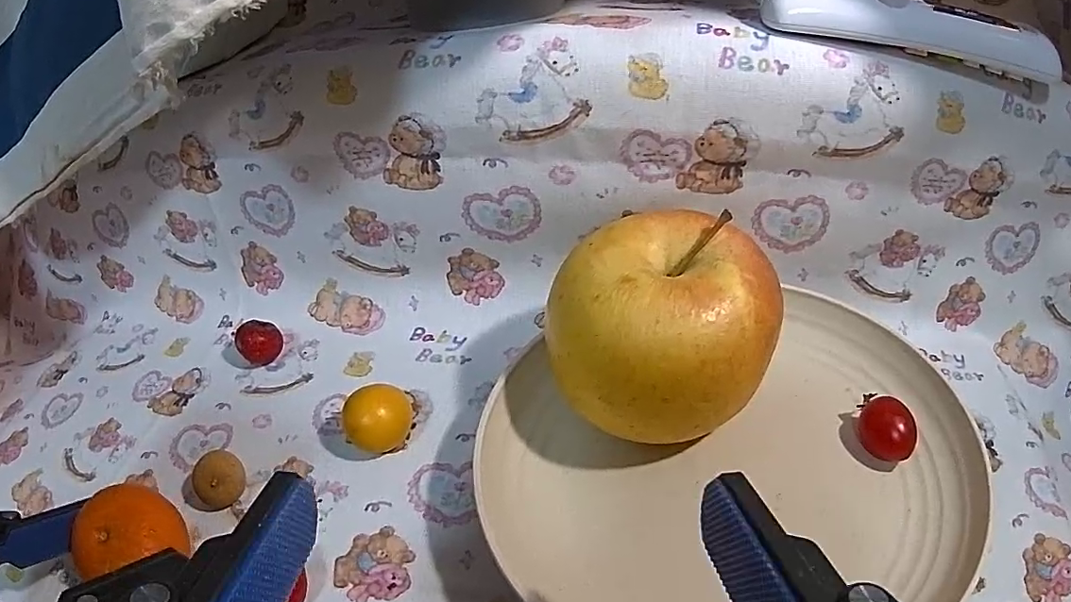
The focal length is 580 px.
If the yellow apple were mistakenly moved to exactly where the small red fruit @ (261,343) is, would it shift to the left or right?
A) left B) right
A)
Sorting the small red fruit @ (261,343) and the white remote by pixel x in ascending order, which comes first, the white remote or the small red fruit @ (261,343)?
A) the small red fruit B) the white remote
A)
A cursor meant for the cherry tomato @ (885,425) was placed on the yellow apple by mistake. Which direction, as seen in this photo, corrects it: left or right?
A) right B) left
A)
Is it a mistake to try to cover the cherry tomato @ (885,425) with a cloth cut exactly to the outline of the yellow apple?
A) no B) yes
A)
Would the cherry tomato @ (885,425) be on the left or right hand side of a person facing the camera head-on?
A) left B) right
A)
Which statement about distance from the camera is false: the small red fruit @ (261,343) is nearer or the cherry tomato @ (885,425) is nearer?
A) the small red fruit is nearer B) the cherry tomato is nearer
A)
